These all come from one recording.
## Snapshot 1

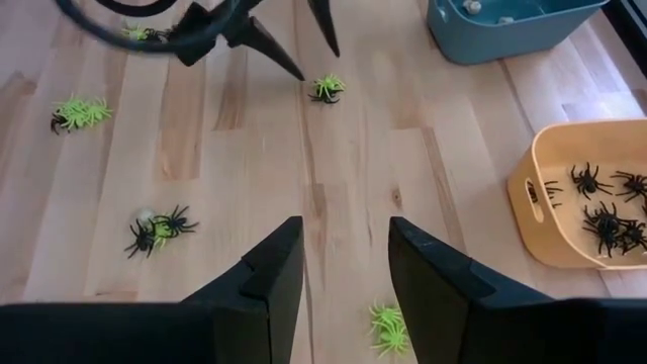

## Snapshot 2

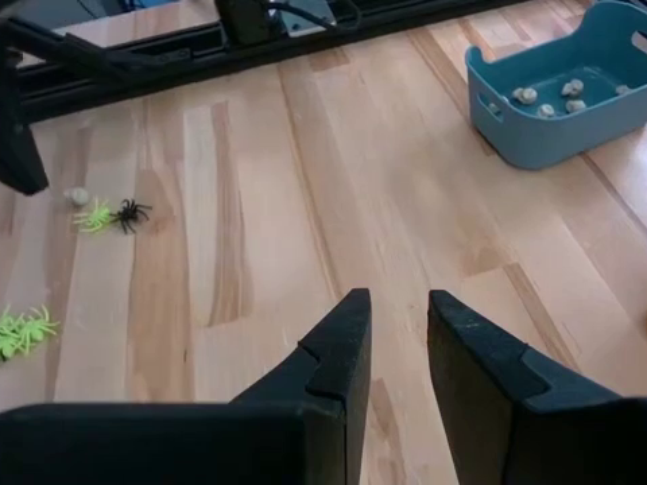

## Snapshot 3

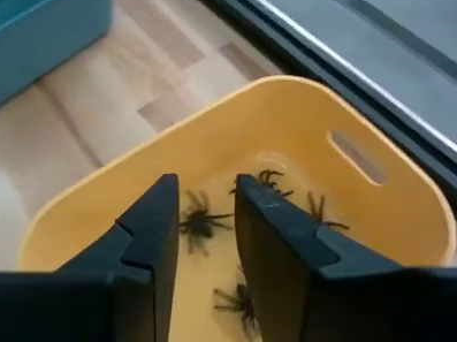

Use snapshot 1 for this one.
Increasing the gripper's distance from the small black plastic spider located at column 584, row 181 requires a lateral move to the left.
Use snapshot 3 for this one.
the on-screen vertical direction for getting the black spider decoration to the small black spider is up
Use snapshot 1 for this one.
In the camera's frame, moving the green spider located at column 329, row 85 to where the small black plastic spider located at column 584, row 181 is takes 21.7 cm to the right, 9.5 cm down and 4.8 cm back.
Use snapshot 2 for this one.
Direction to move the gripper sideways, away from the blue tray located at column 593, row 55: left.
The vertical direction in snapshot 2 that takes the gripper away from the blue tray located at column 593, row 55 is down.
